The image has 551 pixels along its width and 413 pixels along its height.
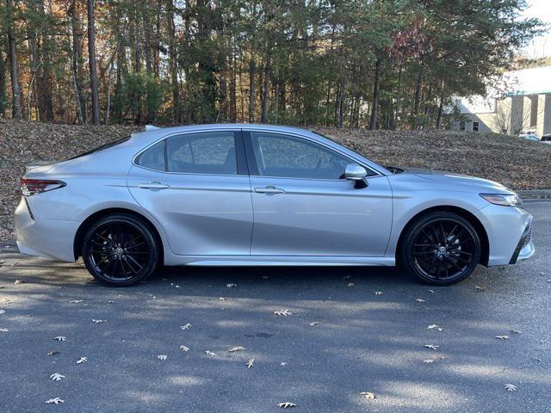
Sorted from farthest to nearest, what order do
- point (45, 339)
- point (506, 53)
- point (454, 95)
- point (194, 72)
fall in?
point (454, 95)
point (506, 53)
point (194, 72)
point (45, 339)

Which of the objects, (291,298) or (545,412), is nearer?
(545,412)

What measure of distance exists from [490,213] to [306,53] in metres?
13.2

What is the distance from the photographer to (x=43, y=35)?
17.1 metres

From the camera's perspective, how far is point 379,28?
49.2 feet

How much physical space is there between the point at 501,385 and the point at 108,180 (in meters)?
3.80

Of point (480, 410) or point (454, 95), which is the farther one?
point (454, 95)

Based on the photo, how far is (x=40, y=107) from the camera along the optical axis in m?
21.7

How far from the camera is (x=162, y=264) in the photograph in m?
5.20

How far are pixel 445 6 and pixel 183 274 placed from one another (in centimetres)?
1824

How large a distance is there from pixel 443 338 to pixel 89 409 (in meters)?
2.59

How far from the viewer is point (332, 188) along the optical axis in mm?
4906

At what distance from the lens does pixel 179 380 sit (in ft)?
10.7

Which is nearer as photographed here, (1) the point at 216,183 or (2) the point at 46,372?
(2) the point at 46,372

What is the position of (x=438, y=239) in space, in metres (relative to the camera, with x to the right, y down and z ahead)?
(1.64, 0.33, 5.04)

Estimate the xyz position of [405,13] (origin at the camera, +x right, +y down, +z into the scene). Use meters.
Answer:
(4.19, -6.22, 16.16)

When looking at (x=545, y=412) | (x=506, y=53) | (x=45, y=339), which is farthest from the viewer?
(x=506, y=53)

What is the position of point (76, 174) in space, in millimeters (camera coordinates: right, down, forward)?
(-1974, -320, 4977)

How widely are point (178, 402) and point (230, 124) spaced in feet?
9.87

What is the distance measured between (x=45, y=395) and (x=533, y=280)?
189 inches

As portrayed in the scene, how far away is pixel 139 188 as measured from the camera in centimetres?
491

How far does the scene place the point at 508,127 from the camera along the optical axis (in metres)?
49.3

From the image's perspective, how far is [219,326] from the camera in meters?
4.14
